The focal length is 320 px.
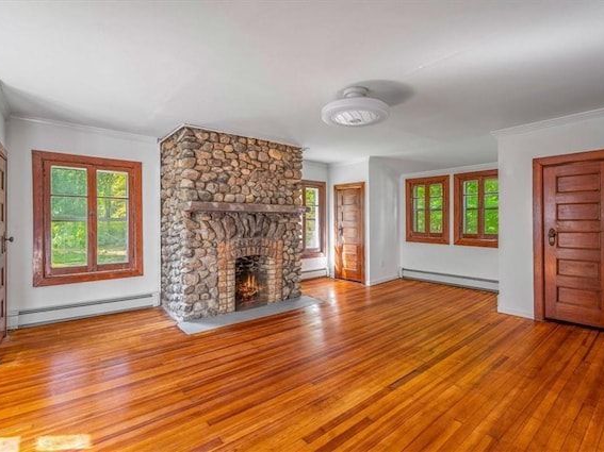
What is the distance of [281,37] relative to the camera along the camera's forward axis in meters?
2.07

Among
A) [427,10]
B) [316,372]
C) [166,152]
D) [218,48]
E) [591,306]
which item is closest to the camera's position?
[427,10]

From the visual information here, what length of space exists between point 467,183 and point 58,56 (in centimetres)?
641

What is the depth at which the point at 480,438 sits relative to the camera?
6.06ft

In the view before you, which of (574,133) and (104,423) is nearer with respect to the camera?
(104,423)

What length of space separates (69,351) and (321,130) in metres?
3.67

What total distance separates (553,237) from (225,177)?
13.6 feet

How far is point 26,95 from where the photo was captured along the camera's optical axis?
3118 mm

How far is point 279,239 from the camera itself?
4.82 meters

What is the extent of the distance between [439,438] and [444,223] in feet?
17.5

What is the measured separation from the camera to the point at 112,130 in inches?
167

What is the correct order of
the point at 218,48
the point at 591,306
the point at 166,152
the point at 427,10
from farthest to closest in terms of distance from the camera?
the point at 166,152
the point at 591,306
the point at 218,48
the point at 427,10

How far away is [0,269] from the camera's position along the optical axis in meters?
3.33

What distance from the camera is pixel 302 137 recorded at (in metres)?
4.56

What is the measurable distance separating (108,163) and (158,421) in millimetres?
3465

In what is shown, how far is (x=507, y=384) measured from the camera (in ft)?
8.00

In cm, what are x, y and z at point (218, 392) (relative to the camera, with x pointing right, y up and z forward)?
(-62, -125, 240)

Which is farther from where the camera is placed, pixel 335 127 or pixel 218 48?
pixel 335 127

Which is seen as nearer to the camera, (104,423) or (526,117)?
(104,423)

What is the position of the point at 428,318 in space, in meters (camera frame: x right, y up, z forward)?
(1.64, -1.20, 4.09)

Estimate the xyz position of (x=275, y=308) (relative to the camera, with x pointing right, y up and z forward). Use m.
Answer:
(-0.37, -1.16, 4.47)

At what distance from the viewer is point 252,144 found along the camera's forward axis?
4.51 m

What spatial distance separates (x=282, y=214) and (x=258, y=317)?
5.13 feet
